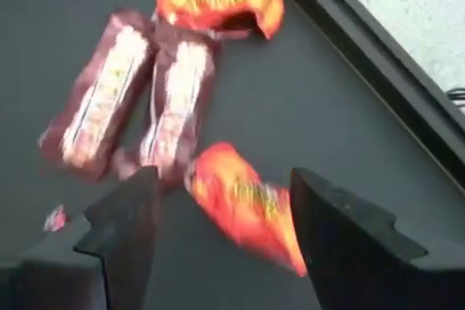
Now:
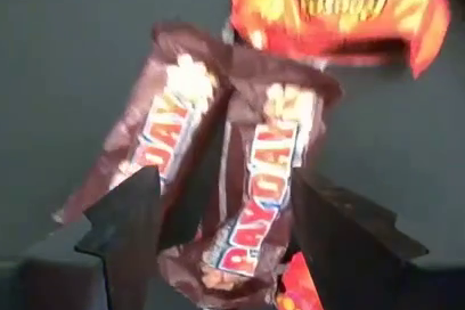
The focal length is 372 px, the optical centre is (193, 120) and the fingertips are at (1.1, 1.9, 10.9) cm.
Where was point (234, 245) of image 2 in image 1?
[160, 136]
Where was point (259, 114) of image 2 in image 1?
[173, 60]
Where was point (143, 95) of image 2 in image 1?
[102, 50]
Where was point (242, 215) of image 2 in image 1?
[163, 118]
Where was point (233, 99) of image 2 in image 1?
[158, 53]
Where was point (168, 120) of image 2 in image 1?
[117, 65]
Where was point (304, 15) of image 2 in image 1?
[199, 3]
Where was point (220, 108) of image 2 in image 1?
[150, 60]
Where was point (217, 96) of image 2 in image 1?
[148, 51]
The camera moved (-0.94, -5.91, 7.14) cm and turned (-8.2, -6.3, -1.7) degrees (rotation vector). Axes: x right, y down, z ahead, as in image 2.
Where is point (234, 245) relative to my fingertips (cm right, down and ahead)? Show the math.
In image 1: (160, 136)
Lens distortion: small
With the camera's turn undone = (160, 136) rotated by (8.2, 6.3, 1.7) degrees = (201, 82)
Disparity in y = 82 − 245 = -163 px
Pixels from centre = 82 − 120 = -38 px
Depth = (focal length × move down − pixels from centre × move ahead) ÷ disparity = (372 × (-5.91) − (-38) × 7.14) ÷ (-163) = (-2198.52 − (-271.32)) ÷ (-163) = -1927.2 ÷ (-163) = 11.8 cm
Right of the camera = (x − centre x) × depth ÷ focal length = (234 − 193) × 11.8 ÷ 372 = 1.3 cm
Down from the camera = (y − centre y) × depth ÷ focal length = (245 − 120) × 11.8 ÷ 372 = 4.0 cm
Offset = (right, down, depth) − fingertips = (1.3, 4.0, 11.8) − (1.1, 1.9, 10.9) = (0.2, 2.1, 0.9) cm
Is that point where the fingertips would close? no
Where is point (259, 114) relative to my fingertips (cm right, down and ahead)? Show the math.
In image 1: (173, 60)
Lens distortion: small
With the camera's turn undone = (173, 60) rotated by (8.2, 6.3, 1.7) degrees = (217, 4)
Disparity in y = 4 − 114 = -110 px
Pixels from centre = 4 − 120 = -116 px
Depth = (focal length × move down − pixels from centre × move ahead) ÷ disparity = (372 × (-5.91) − (-116) × 7.14) ÷ (-110) = (-2198.52 − (-828.24)) ÷ (-110) = -1370.28 ÷ (-110) = 12.5 cm
Right of the camera = (x − centre x) × depth ÷ focal length = (259 − 193) × 12.5 ÷ 372 = 2.2 cm
Down from the camera = (y − centre y) × depth ÷ focal length = (114 − 120) × 12.5 ÷ 372 = -0.2 cm
Offset = (right, down, depth) − fingertips = (2.2, -0.2, 12.5) − (1.1, 1.9, 10.9) = (1.1, -2.1, 1.6) cm
Is that point where the fingertips would close? no
